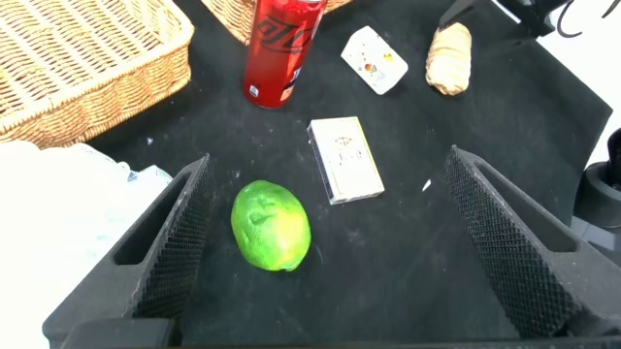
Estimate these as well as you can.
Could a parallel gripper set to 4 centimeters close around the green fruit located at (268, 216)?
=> No.
